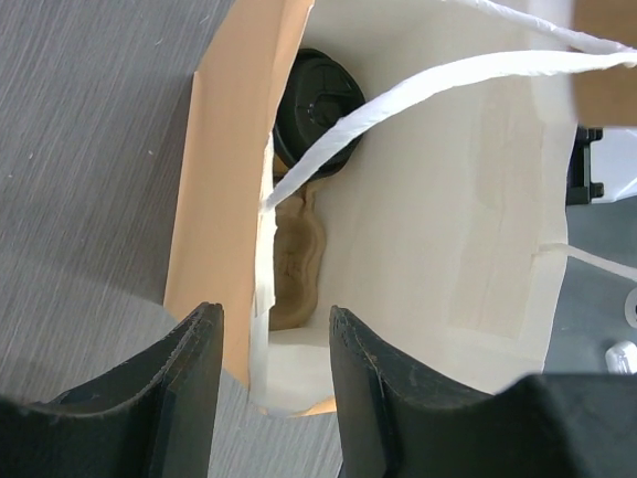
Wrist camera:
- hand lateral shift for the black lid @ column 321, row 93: 3.0 centimeters right
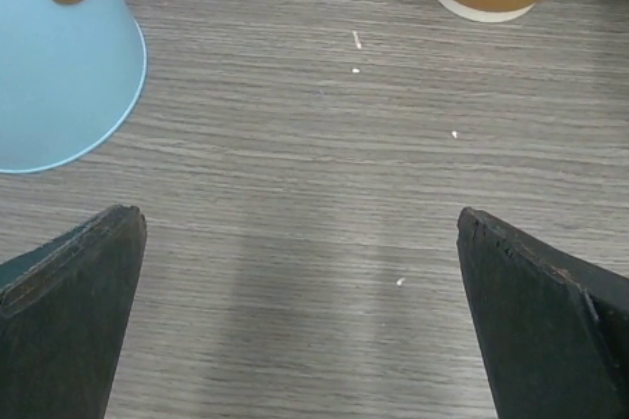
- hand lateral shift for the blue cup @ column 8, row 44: 9.6 centimeters left
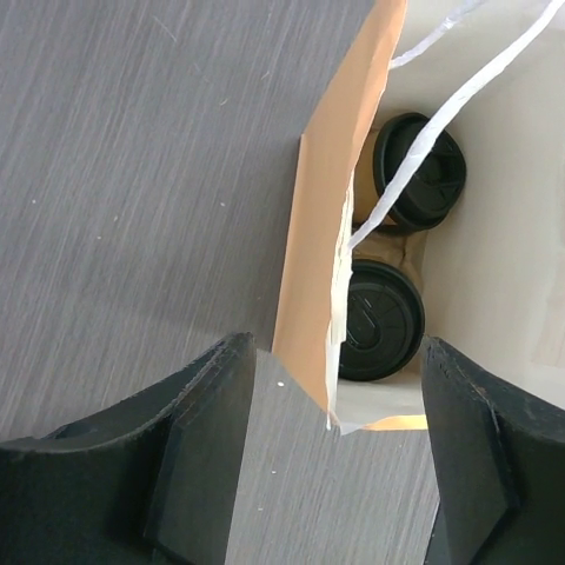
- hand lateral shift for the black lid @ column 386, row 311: 3.1 centimeters right
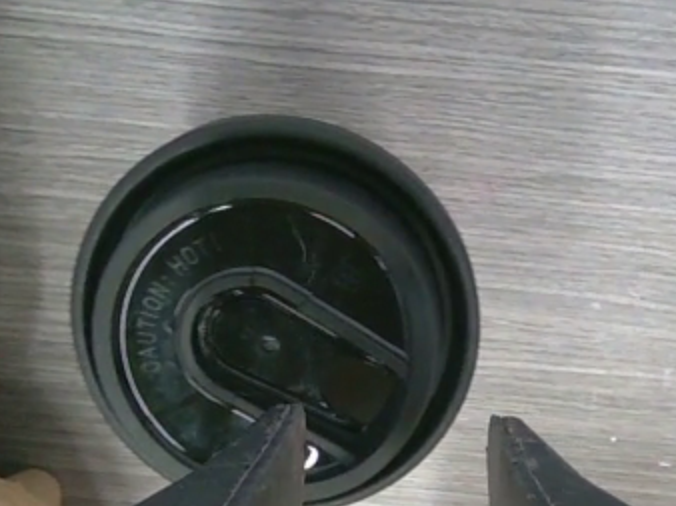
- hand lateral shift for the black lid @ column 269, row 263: 2.4 centimeters left
